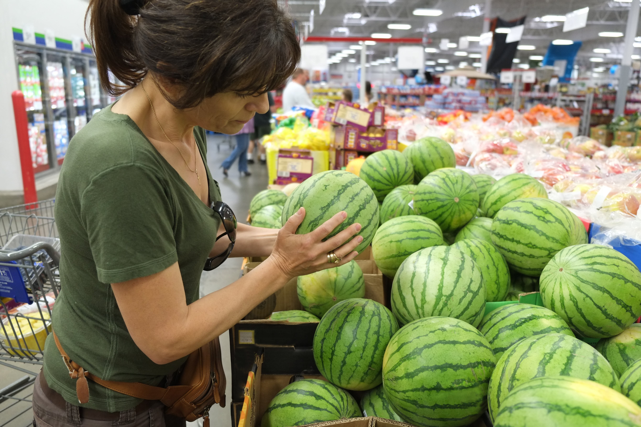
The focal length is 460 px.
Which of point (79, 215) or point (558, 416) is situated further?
point (79, 215)

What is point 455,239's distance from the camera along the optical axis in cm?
203

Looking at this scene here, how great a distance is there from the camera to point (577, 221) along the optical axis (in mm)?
1770

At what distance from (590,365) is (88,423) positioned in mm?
1190

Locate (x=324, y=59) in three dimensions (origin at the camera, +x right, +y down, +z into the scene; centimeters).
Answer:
(11, -388, 1164)

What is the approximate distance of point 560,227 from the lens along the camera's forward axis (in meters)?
1.64

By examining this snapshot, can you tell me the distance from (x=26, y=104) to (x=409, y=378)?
8.15 metres

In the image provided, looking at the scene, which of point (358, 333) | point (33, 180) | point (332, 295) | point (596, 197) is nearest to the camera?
point (358, 333)

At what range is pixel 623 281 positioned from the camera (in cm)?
130

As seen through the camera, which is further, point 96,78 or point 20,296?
point 96,78

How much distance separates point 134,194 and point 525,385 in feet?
2.63

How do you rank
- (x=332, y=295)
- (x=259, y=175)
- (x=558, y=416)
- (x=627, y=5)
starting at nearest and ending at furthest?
(x=558, y=416)
(x=332, y=295)
(x=259, y=175)
(x=627, y=5)

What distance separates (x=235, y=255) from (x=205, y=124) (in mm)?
623

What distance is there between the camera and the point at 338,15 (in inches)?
831

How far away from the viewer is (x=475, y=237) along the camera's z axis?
1890mm

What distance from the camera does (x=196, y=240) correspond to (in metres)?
1.13

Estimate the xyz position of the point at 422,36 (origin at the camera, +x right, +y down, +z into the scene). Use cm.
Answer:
(623, -1082, 2825)

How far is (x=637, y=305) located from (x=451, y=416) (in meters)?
0.65

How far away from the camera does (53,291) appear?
1949mm

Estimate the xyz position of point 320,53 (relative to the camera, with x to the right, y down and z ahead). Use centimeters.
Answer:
(0, -396, 1145)

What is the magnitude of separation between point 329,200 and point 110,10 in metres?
0.70

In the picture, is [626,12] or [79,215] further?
[626,12]

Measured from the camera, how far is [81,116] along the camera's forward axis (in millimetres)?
9859
